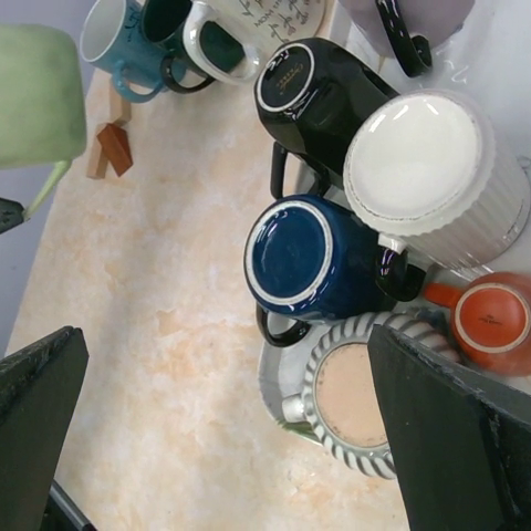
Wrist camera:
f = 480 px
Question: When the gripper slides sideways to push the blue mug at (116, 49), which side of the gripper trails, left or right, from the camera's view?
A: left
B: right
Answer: B

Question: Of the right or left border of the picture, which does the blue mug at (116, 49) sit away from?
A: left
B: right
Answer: B

